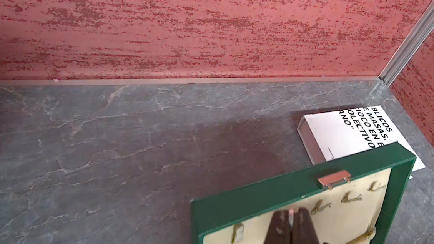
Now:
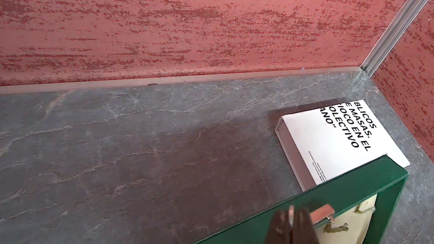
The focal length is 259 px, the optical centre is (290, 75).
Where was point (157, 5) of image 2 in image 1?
[200, 14]
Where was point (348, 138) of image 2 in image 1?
[365, 139]
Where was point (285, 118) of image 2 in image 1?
[306, 117]
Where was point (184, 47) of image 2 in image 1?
[219, 52]
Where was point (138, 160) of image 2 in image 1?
[180, 145]
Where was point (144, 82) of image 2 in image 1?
[184, 81]
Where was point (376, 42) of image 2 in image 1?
[394, 53]
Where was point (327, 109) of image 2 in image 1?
[346, 112]
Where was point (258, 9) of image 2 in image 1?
[285, 20]
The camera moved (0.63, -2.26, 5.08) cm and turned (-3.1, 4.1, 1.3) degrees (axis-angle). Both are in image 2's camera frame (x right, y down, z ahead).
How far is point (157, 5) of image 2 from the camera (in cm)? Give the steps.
Match in image 1: (200, 14)
Lens distortion: small, but non-square pixels can throw off triangulation
Depth ≈ 39.7 cm
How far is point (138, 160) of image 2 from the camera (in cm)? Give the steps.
Match in image 1: (180, 145)
Lens distortion: small, but non-square pixels can throw off triangulation
Depth ≈ 36.4 cm
